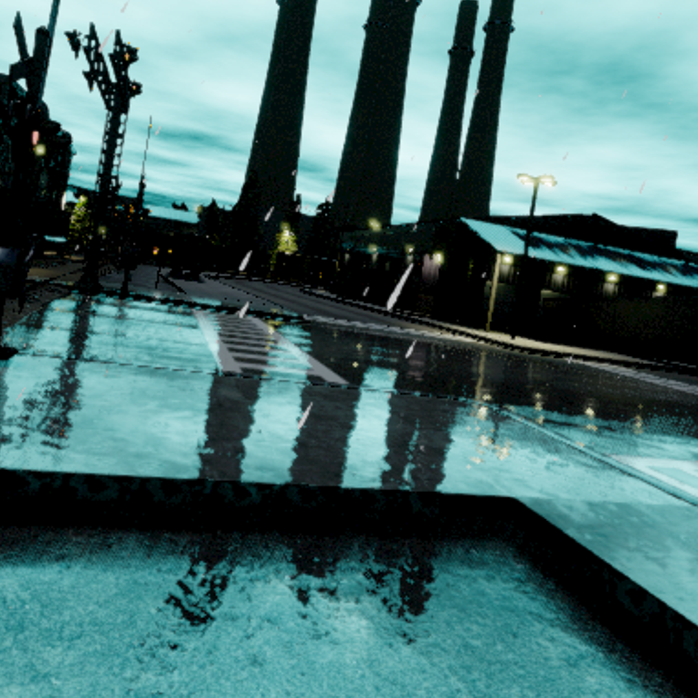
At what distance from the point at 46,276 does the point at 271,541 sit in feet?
80.3

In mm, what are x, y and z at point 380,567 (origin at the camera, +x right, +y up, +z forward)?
(270, -1896, 5527)

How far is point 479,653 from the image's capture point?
4537 millimetres

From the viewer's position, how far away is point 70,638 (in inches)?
152

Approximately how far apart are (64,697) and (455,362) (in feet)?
60.2

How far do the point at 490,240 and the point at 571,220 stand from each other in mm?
10829

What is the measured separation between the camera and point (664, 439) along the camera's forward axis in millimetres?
12915

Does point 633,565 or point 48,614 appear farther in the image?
point 633,565

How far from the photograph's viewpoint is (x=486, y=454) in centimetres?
816

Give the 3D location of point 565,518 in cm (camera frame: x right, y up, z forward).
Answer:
(215, -164, 621)

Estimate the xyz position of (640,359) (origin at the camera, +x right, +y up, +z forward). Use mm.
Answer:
(17894, -384, 37138)

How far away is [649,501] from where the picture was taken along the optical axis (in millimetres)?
7282

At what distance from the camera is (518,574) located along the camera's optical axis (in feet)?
19.3

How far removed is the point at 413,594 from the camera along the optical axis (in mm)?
5165

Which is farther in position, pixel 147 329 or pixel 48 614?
pixel 147 329

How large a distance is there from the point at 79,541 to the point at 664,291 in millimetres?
54172

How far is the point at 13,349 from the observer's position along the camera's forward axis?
9.29 metres

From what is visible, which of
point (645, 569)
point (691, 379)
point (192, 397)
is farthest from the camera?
point (691, 379)

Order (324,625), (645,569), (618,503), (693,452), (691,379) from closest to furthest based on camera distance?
(324,625), (645,569), (618,503), (693,452), (691,379)

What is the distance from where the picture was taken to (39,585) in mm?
4247

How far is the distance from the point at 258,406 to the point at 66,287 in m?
18.5

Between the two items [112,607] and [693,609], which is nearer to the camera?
[112,607]

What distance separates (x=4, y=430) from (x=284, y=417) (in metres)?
3.47
